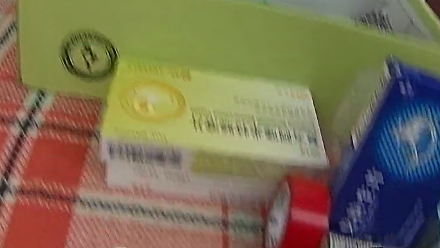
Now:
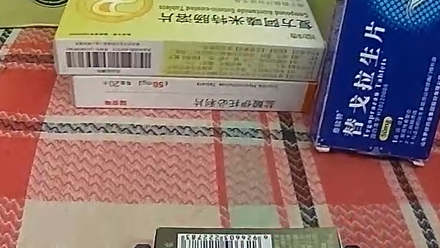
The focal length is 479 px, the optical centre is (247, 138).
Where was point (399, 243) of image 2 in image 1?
out of view
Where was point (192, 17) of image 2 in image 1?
[219, 123]
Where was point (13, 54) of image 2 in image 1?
[49, 122]
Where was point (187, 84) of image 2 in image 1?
[206, 180]
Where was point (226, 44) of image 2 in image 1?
[246, 155]
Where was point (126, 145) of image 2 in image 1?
[148, 228]
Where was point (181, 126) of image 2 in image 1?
[195, 215]
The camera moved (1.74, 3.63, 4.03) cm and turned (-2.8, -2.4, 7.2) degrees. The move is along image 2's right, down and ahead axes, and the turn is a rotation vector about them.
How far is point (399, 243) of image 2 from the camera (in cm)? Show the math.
Same point in image 1: out of view, so can't triangulate
Estimated depth: about 18.4 cm
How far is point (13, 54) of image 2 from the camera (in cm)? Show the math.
Same point in image 1: (49, 122)
Lens distortion: too large to triangulate
Estimated depth: about 23.5 cm
